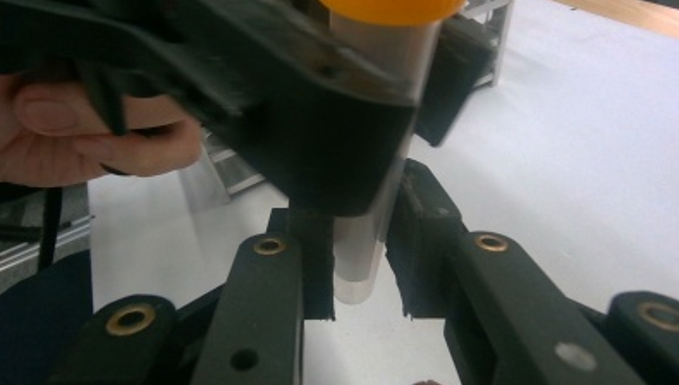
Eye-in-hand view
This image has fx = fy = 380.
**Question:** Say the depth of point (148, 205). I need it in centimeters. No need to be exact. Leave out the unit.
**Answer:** 27

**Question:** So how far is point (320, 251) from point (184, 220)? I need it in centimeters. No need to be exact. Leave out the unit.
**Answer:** 20

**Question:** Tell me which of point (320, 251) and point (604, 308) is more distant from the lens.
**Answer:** point (604, 308)

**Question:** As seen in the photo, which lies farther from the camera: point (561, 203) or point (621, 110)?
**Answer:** point (621, 110)

